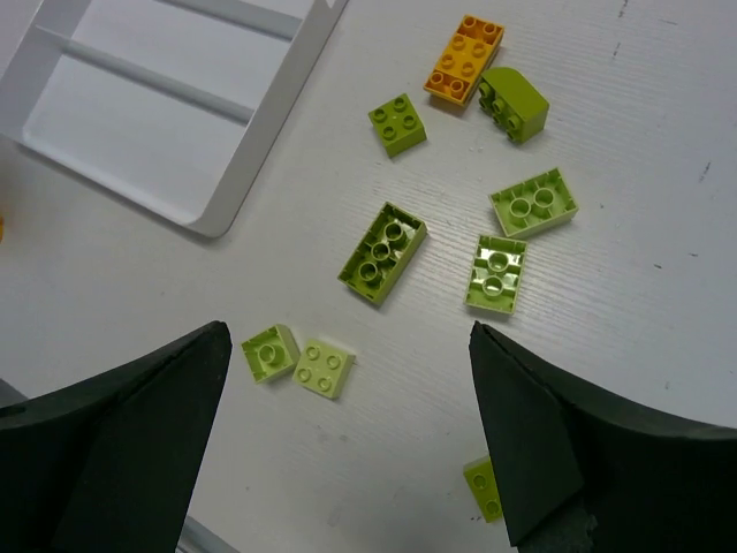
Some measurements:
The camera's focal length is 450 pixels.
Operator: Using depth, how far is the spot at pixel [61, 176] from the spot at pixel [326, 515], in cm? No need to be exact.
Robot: 38 cm
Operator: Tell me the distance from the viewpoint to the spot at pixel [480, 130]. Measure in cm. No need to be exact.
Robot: 33 cm
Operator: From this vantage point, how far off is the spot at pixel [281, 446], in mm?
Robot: 323 mm
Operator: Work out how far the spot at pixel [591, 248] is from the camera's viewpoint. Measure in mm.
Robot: 295 mm
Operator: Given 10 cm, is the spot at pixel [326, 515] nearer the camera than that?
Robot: No
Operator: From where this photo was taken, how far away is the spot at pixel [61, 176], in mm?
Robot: 417 mm
